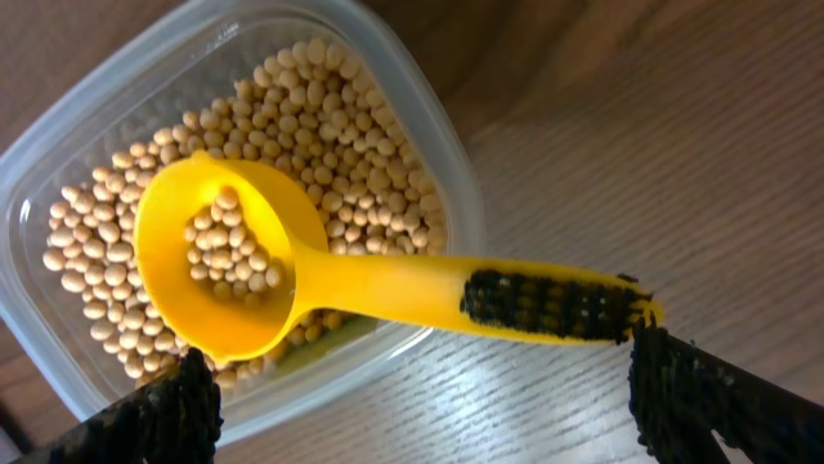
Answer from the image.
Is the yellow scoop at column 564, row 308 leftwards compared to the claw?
no
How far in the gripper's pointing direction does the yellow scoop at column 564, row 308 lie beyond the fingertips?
Close to 19mm.
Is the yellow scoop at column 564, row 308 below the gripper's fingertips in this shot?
No.
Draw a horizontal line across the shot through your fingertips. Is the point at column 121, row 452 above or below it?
The point at column 121, row 452 appears below the fingertips in the shot.
